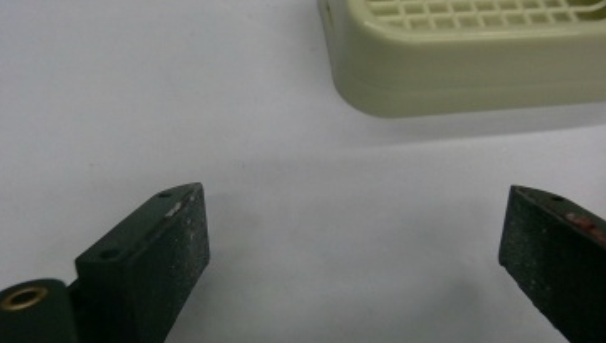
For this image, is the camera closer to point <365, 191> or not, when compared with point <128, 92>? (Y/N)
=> Y
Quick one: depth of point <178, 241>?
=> Roughly 7.8 cm from the viewpoint.
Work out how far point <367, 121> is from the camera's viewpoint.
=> The camera is 13.4 cm from point <367, 121>.
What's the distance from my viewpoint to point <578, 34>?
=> Maybe 11.2 cm.
